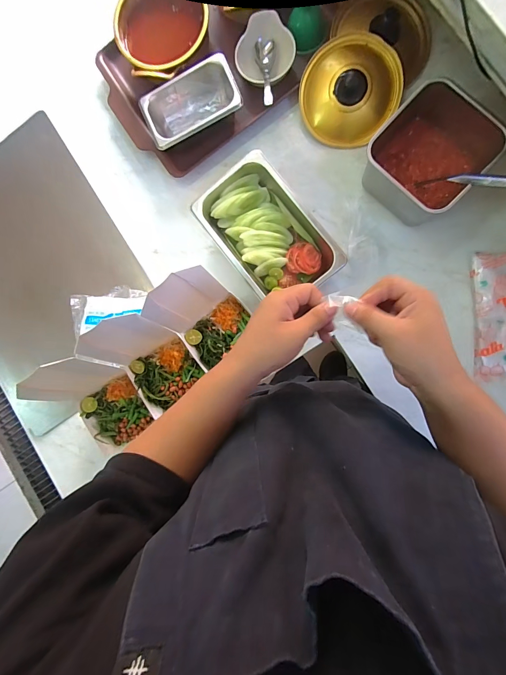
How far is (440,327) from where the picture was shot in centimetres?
29.9

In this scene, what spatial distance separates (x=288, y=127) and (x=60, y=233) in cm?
52.3

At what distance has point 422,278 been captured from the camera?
1.922 feet

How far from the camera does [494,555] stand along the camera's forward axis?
180mm

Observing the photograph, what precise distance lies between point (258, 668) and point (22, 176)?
0.900 meters

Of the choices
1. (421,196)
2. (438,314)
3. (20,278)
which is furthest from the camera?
(20,278)

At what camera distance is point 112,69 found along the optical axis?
63.9 cm

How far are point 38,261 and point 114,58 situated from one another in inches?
17.35

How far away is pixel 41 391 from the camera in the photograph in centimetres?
53.1

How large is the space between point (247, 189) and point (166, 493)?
512 millimetres

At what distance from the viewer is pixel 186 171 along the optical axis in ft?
2.069

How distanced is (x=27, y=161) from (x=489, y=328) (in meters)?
0.971

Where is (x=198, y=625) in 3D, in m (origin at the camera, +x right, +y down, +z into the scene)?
(-0.028, 0.149, 0.166)

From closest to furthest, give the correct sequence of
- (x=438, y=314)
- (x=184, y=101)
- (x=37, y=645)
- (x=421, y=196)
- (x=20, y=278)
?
(x=37, y=645) < (x=438, y=314) < (x=421, y=196) < (x=184, y=101) < (x=20, y=278)

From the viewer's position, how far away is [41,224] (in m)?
0.697

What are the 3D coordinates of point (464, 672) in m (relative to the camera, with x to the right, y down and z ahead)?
(0.091, 0.144, 0.139)

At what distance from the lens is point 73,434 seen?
67.7cm

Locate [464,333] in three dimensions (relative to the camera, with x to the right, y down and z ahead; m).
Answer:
(0.375, -0.007, 0.570)

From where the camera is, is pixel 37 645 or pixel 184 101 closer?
pixel 37 645

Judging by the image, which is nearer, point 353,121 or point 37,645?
point 37,645

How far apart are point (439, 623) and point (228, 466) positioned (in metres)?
0.181

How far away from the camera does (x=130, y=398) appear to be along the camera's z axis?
0.629 m
